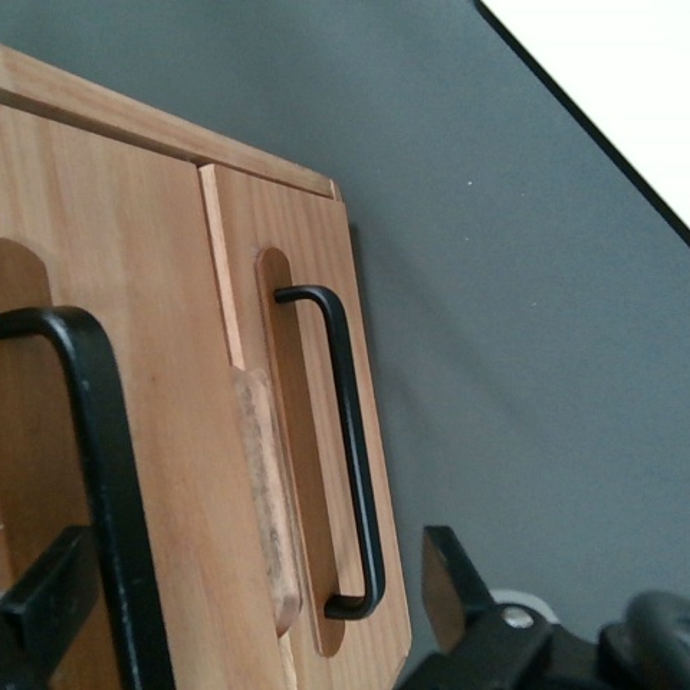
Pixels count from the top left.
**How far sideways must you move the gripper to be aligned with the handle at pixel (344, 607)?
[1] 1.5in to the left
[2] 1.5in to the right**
2

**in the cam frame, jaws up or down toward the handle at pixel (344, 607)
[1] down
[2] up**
1

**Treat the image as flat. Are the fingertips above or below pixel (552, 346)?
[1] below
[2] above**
1

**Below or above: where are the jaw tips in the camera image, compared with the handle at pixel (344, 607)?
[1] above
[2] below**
1

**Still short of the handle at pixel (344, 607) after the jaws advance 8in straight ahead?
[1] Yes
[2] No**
2

